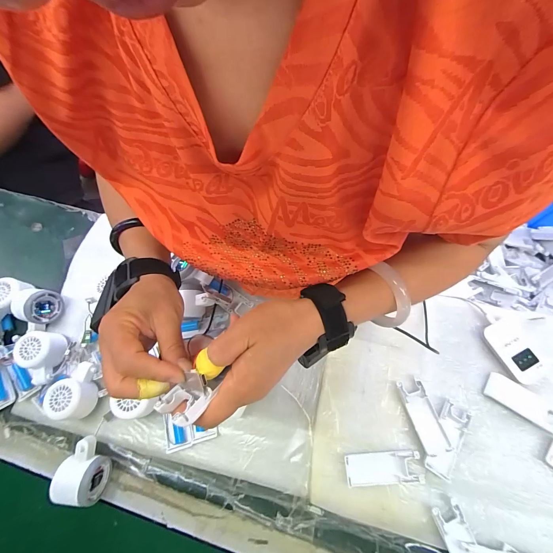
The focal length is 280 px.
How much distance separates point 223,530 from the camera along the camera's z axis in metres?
0.406

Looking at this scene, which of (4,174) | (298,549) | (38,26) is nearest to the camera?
(38,26)

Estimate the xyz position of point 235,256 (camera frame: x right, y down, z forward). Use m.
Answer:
(-0.038, -0.019, 0.265)

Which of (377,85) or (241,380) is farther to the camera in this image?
(241,380)

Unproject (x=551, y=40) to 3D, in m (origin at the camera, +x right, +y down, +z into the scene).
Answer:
(0.108, -0.093, 0.112)

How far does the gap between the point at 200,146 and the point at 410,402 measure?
45.3 centimetres

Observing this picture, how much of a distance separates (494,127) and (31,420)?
0.671m

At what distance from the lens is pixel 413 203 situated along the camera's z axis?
0.543ft

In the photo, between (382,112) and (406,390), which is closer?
(382,112)

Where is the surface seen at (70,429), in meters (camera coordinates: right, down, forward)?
(-0.321, 0.238, 0.441)

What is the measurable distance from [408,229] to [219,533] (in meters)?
0.484

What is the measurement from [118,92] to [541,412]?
65.2 cm

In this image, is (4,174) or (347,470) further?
(4,174)

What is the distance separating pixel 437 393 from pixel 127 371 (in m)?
0.443

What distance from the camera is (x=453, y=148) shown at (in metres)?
0.147

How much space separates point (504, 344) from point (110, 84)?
0.598 m

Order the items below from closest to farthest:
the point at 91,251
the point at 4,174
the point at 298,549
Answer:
1. the point at 298,549
2. the point at 91,251
3. the point at 4,174

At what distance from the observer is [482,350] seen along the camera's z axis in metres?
0.467

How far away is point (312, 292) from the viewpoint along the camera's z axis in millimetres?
251

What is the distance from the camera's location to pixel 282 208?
0.682 feet

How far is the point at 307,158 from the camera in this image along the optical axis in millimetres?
168

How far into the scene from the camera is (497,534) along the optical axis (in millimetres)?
385

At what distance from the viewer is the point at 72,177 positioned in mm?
972
